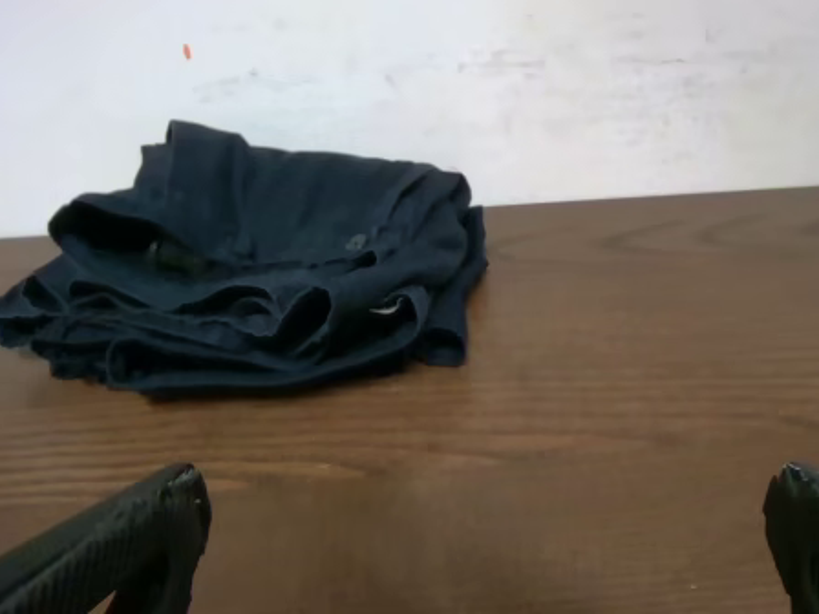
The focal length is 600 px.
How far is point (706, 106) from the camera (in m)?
0.59
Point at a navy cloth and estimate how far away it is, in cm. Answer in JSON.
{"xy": [273, 282], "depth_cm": 34.8}
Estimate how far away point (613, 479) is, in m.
0.31
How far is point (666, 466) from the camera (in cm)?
32.0
